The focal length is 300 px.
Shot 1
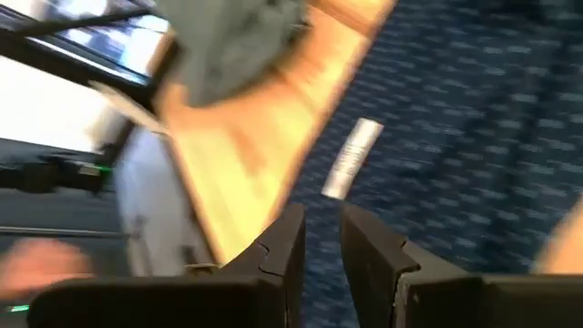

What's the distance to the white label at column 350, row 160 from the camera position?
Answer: about 0.290 metres
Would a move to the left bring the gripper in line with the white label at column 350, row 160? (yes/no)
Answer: no
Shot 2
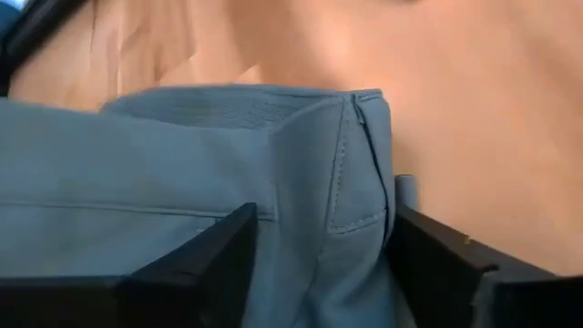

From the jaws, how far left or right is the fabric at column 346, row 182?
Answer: 0.007 metres to the right
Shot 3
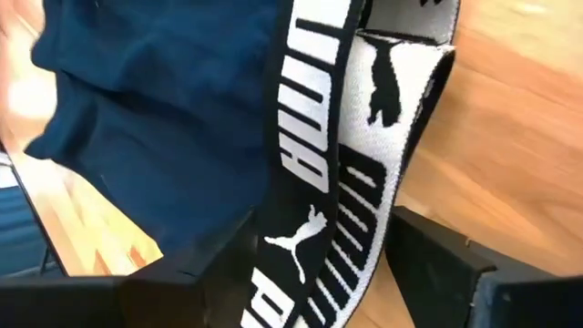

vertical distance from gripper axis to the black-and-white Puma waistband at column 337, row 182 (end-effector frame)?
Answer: 0.018 metres up
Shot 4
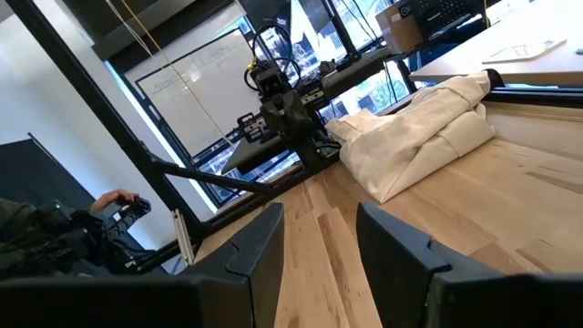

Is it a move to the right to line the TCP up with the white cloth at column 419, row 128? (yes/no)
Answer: yes
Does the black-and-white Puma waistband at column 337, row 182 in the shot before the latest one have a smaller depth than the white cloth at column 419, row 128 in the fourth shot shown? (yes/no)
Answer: yes
